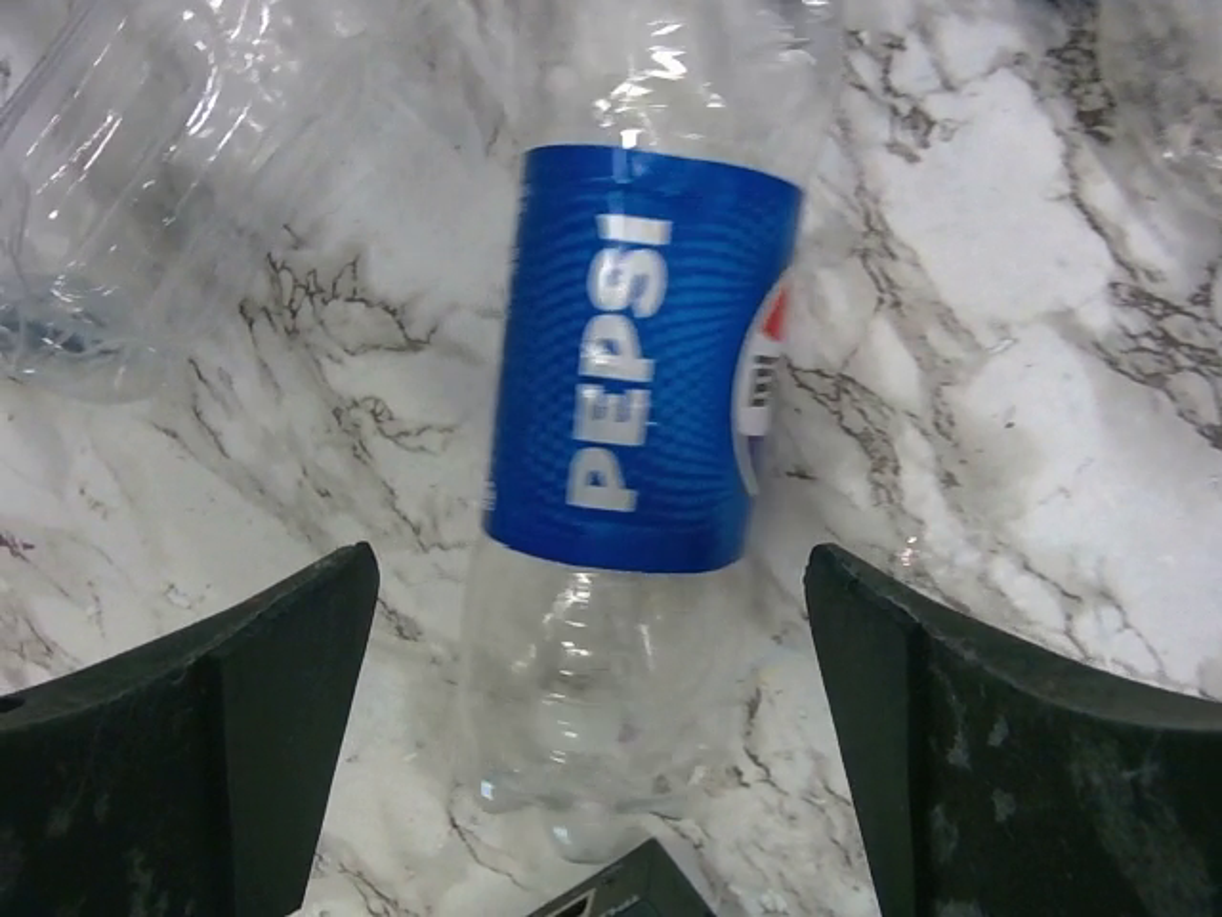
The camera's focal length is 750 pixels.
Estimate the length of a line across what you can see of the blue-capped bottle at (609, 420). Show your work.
True size ≈ 5.3 cm
Endpoints: (496, 410), (762, 435)
Size in the image = √((762 − 496)² + (435 − 410)²) = 267 px
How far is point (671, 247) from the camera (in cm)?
13.2
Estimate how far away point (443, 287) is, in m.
0.197
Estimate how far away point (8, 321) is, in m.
0.211
